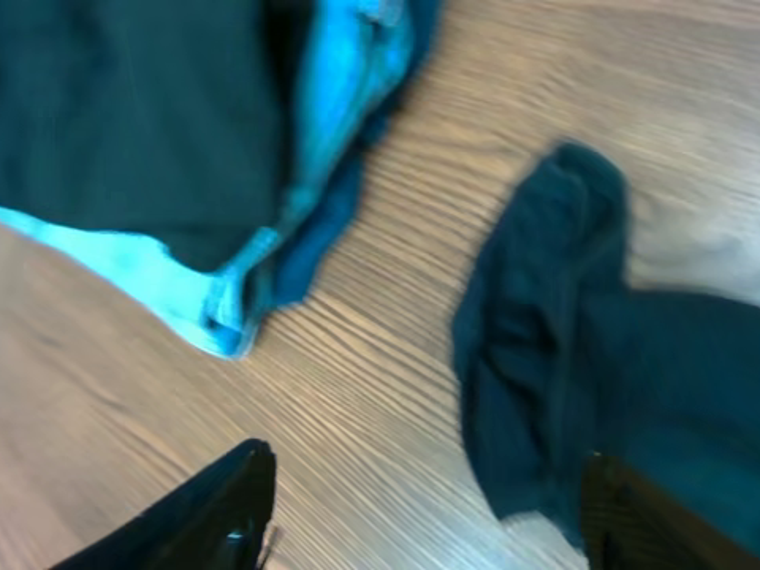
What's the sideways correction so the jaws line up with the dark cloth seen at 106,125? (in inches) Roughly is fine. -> left by 6 inches
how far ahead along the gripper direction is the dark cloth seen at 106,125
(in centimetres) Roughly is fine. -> 19 centimetres
